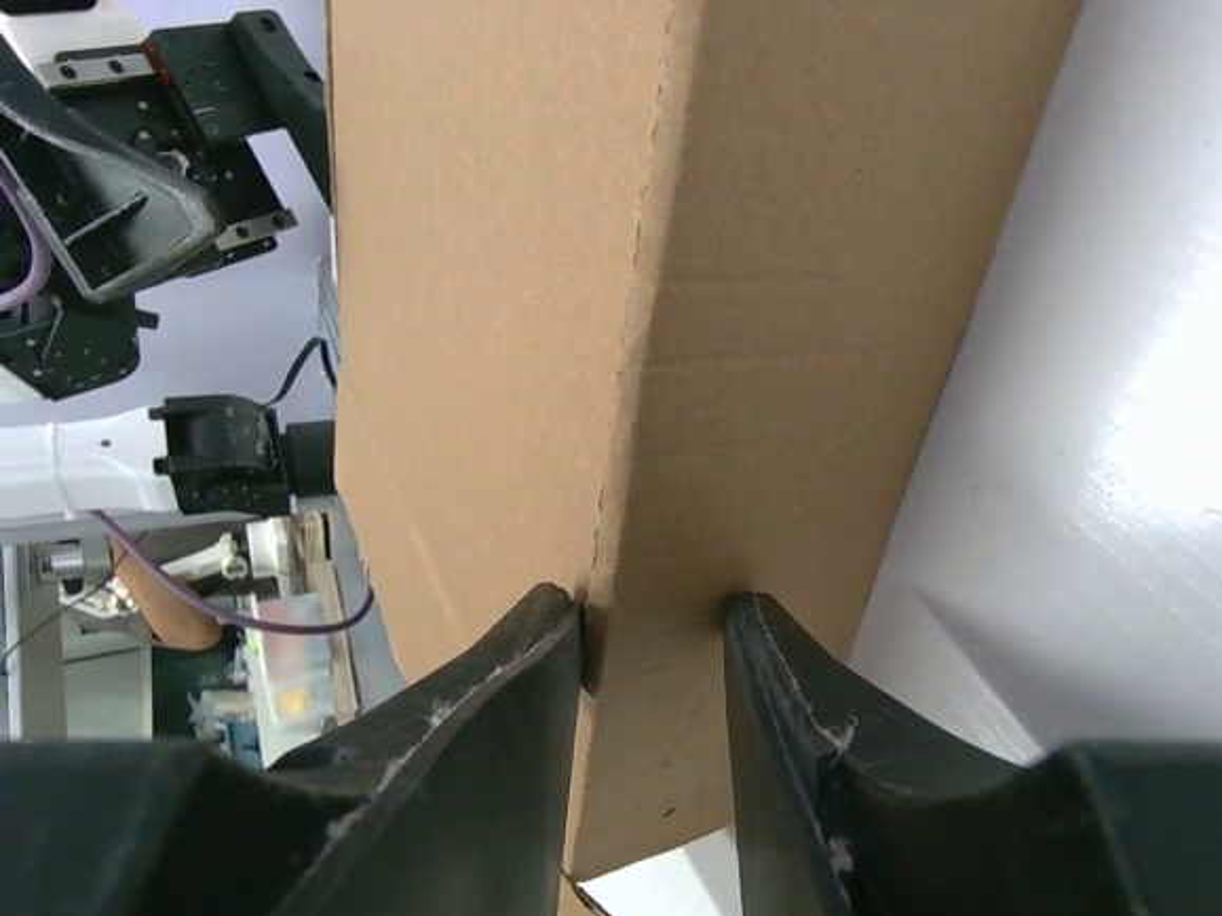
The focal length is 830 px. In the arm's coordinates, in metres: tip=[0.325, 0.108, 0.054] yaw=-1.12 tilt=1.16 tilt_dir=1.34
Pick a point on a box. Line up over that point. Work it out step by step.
Box: pixel (663, 247)
Going straight down, the gripper lands at: (855, 563)
Offset right in the picture ≈ 0.027 m, ignoring height (the point only appears left of the landing spot because of the viewpoint)
Offset up in the picture ≈ 0.060 m
Picture right, in the arm's axes = (cos(yaw), sin(yaw)) = (cos(-1.12), sin(-1.12)) = (0.436, -0.900)
Picture up, in the arm's axes = (-sin(yaw), cos(yaw)) = (0.900, 0.436)
Move = offset right × picture right + offset up × picture up = 0.027 × (0.436, -0.900) + 0.060 × (0.900, 0.436) = (0.066, 0.002) m
Target = tip + move = (0.325, 0.108) + (0.066, 0.002) = (0.391, 0.110) m
Length of the move = √(0.066² + 0.002²) = 0.066 m
Already lined up (within 0.02 m)? 0.066 ≥ 0.02, so no
